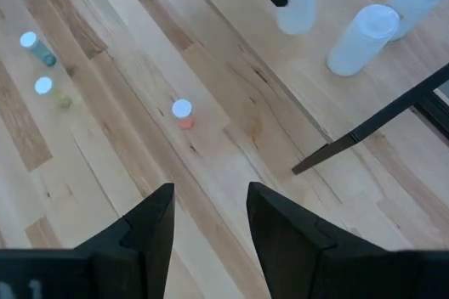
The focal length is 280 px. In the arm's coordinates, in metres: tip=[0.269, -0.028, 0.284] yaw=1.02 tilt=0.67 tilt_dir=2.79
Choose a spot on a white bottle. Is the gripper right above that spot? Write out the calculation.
White bottle: at (372, 28)
Spot straight below the gripper: (223, 221)
Error right in the picture ≈ 0.125 m
Error up in the picture ≈ 0.140 m
Picture right, in the arm's axes = (cos(yaw), sin(yaw)) = (cos(1.02), sin(1.02)) = (0.523, 0.852)
Picture up, in the arm's axes = (-sin(yaw), cos(yaw)) = (-0.852, 0.523)
Move = error right × picture right + error up × picture up = 0.125 × (0.523, 0.852) + 0.140 × (-0.852, 0.523) = (-0.054, 0.180) m
Target = tip + move = (0.269, -0.028) + (-0.054, 0.180) = (0.215, 0.152) m
Length of the move = √((-0.054)² + 0.180²) = 0.188 m
Lined up (within 0.02 m)? 0.188 ≥ 0.02, so no
